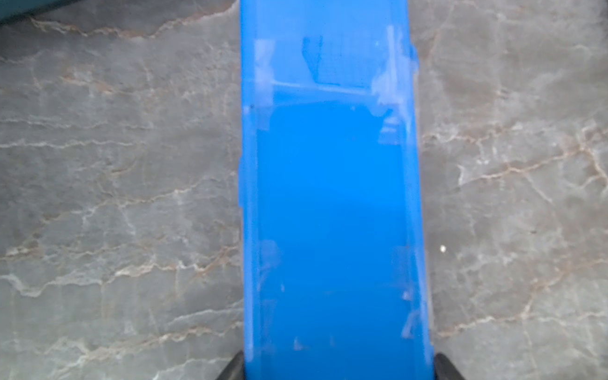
(1) Measure how far the spot at pixel (177, 316) and the spot at pixel (580, 94) are from each other. (in mm) Just the number.
Solution: 150
(2) Find the distance between the spot at pixel (177, 316) and the camera. (in mm) Just the number.
Solution: 105
(3) Depth to the spot at pixel (546, 163), please. (in mm) Just the number.
Solution: 95
(4) how far away is the spot at pixel (580, 94) from the camera in this shot
(in mm) Just the number.
Solution: 95
(5) Tell me how far into the scene the spot at pixel (68, 115) sits, measured from the camera. (in mm) Just the number.
Solution: 116
(6) From the camera's point of view, is the spot at pixel (573, 369) more than 45 mm away? Return a boolean.
Solution: True
(7) What distance is the spot at pixel (158, 151) from the camera at, in mm? Just the number.
Solution: 111
(8) Depth to the spot at pixel (206, 372), please. (in mm) Just the number.
Solution: 103
